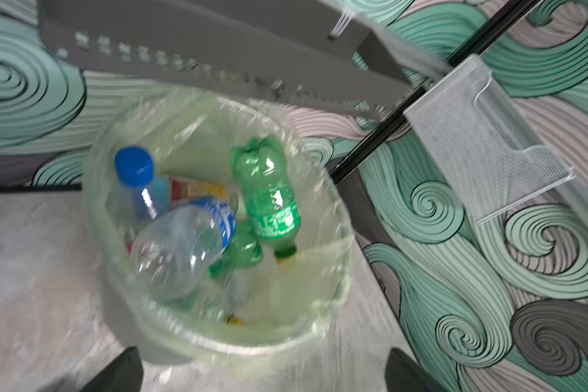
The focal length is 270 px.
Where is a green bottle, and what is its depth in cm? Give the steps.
Location: (270, 193)
Endpoints: (244, 204), (293, 192)
Size in pixels = √((293 - 244)² + (204 - 192)²) = 50 px
Actual size ≈ 5.9 cm
Depth = focal length × actual size / size in pixels = 270 × 5.9 / 50 = 31.9 cm
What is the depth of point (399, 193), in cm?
73.5
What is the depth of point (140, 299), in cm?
17.5
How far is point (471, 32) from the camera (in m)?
0.55
